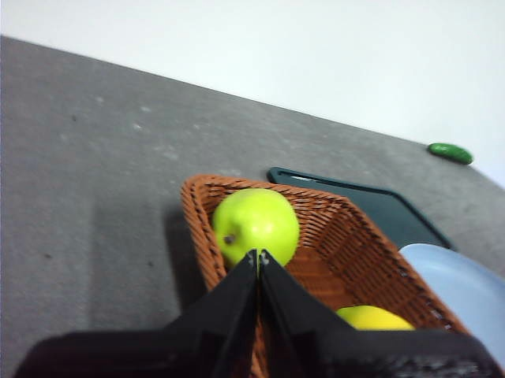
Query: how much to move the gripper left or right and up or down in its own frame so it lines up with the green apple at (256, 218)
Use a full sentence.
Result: The gripper should go 1 millimetre to the left and 40 millimetres down.
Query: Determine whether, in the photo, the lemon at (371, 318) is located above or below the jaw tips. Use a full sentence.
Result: In the photo, the lemon at (371, 318) is below the jaw tips.
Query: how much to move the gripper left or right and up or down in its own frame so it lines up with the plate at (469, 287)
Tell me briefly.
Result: Go 265 millimetres to the right and 203 millimetres down.
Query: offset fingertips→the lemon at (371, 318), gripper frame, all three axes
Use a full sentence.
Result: I'd say 74 millimetres to the right, 91 millimetres down and 77 millimetres forward.
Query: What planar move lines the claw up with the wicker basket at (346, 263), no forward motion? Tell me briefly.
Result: Shift 87 millimetres to the right and 122 millimetres down.
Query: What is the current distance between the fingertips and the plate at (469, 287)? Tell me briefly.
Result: It measures 427 millimetres.
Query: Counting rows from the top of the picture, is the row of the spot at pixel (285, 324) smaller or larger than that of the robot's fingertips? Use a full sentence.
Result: The row number is larger for the spot at pixel (285, 324).
